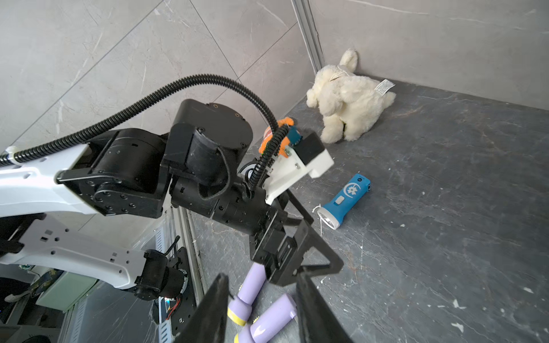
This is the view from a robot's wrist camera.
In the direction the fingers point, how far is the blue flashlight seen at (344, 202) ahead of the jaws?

Approx. 9.8 inches.

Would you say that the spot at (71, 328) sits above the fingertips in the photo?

No.

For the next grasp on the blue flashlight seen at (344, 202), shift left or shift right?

Should be right.

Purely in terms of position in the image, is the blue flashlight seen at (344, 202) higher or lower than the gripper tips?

The blue flashlight seen at (344, 202) is higher in the image.

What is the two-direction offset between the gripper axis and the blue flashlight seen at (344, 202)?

Move 6.0 inches to the right and 5.1 inches down.

